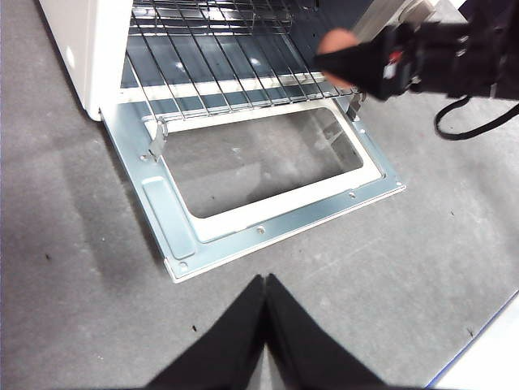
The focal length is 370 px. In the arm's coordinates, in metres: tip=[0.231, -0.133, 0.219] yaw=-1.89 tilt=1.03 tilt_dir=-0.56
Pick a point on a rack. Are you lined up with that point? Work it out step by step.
Rack: at (204, 58)
Spot straight below the gripper: (167, 385)
Gap right in the picture ≈ -0.016 m (measured in the arm's xy plane; from this camera angle, the point appears right of the landing spot)
Gap up in the picture ≈ 0.340 m
Picture right, in the arm's axes = (cos(yaw), sin(yaw)) = (cos(-1.89), sin(-1.89)) = (-0.314, -0.949)
Picture up, in the arm's axes = (-sin(yaw), cos(yaw)) = (0.949, -0.314)
Move = gap right × picture right + gap up × picture up = -0.016 × (-0.314, -0.949) + 0.340 × (0.949, -0.314) = (0.328, -0.092) m
Goal = tip + move = (0.231, -0.133) + (0.328, -0.092) = (0.559, -0.225) m
Length of the move = √(0.328² + (-0.092)²) = 0.341 m
Lined up (within 0.02 m)? 0.341 ≥ 0.02, so no
